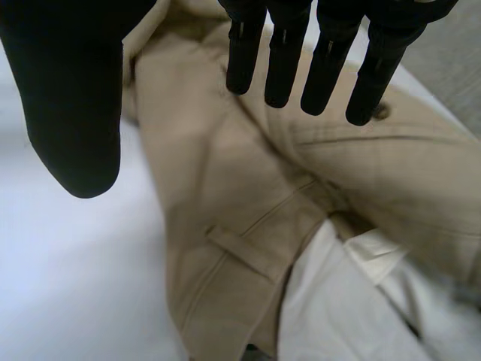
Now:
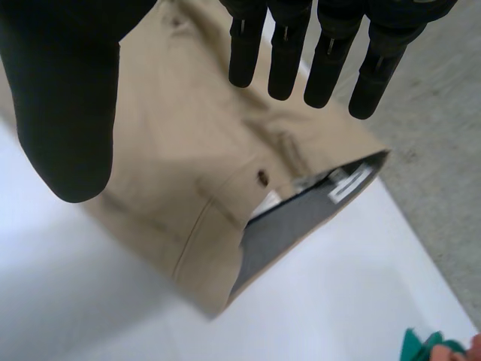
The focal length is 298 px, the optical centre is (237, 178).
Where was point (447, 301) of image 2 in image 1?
out of view
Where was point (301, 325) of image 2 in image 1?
out of view
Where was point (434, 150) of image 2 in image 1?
out of view
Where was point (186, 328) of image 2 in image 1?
out of view
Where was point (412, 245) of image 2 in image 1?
out of view
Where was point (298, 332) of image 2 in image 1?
out of view
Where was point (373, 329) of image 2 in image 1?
out of view
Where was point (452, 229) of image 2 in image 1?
out of view
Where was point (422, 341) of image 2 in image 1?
out of view
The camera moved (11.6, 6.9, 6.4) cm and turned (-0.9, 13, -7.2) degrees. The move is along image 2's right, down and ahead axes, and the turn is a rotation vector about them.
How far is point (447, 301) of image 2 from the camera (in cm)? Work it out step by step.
Match in image 1: out of view, so can't triangulate
Estimated depth ≈ 50.0 cm
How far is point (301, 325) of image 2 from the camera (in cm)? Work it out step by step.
Match in image 1: out of view, so can't triangulate
Estimated depth ≈ 26.4 cm
